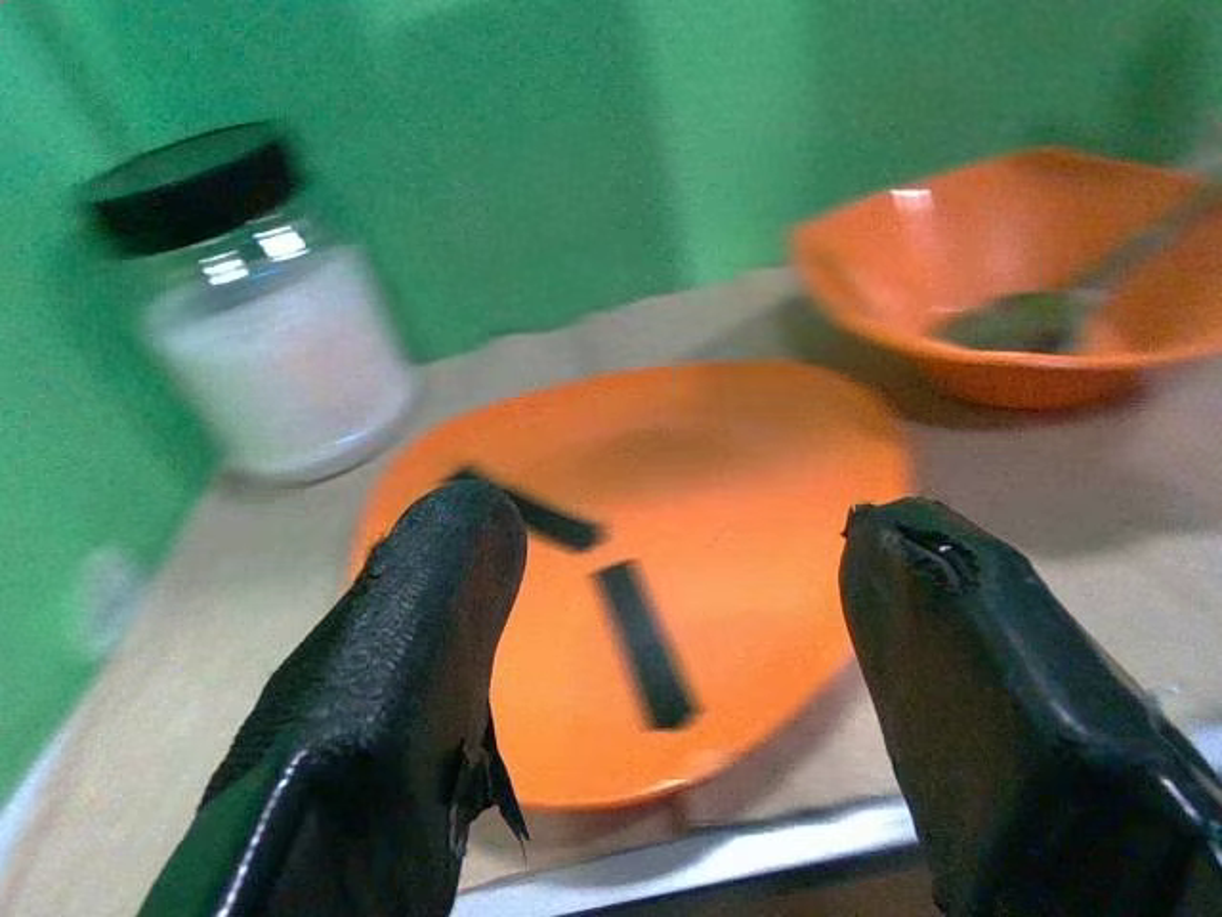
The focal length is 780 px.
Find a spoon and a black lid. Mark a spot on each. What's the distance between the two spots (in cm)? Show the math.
Spoon: at (1037, 319), depth ≈ 34.3 cm
Black lid: at (184, 191), depth ≈ 32.5 cm
Difference in the image plane ≈ 37.1 cm
Depth difference = 34.3 - 32.5 = 1.8 cm
Distance = √(difference in the image plane² + depth difference²) = √(37.1² + 1.8²) = 37.1 cm
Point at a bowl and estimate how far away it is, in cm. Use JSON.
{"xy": [919, 253], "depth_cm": 40.4}
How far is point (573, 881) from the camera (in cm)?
23.2
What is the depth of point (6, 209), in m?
0.352
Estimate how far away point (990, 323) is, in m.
0.356
